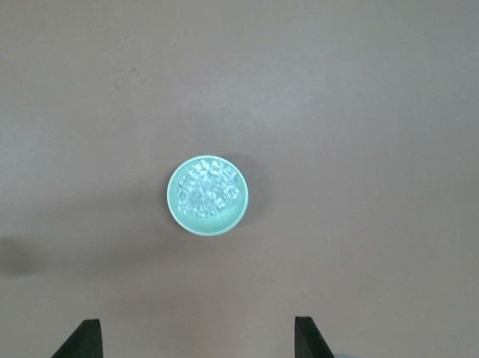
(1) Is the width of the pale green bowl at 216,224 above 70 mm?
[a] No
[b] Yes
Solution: [b]
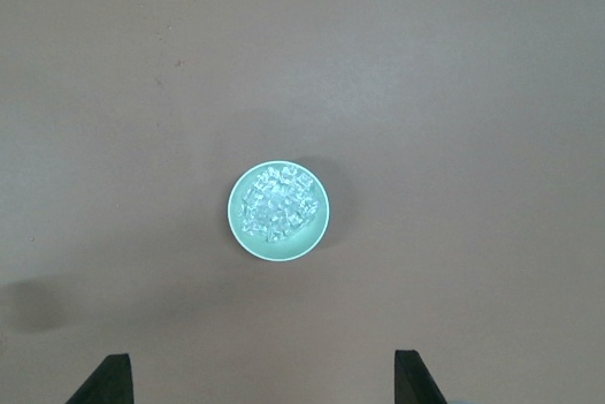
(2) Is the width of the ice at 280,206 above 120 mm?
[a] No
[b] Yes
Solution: [a]
